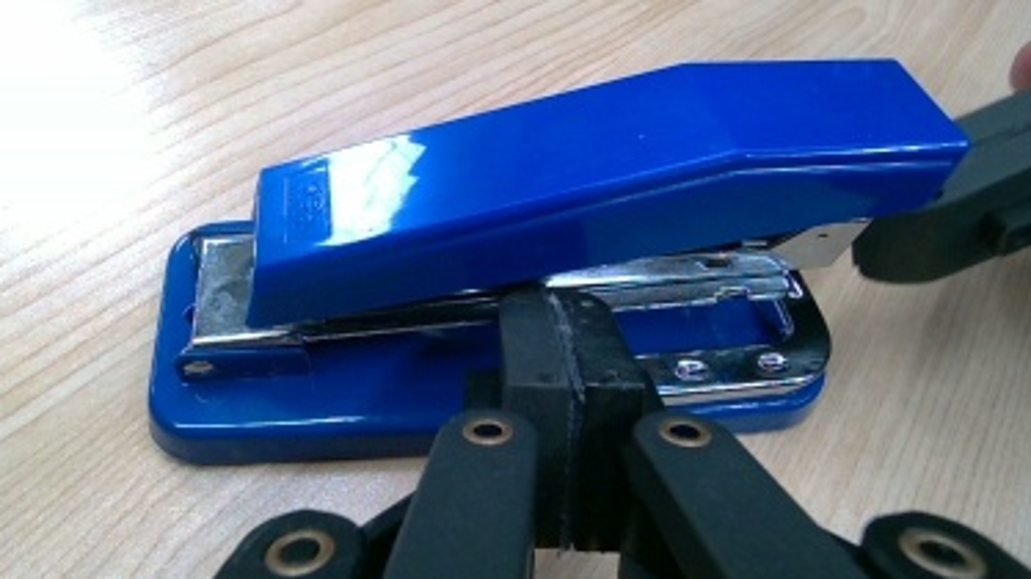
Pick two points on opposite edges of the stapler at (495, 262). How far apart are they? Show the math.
Real size ~ 13.0 cm
Edges: (163, 286), (856, 237)
Size in the image = sqrt((856 - 163)**2 + (286 - 237)**2) = 695 px
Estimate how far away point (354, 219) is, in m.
0.089
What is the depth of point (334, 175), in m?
0.095
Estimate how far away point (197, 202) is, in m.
0.139
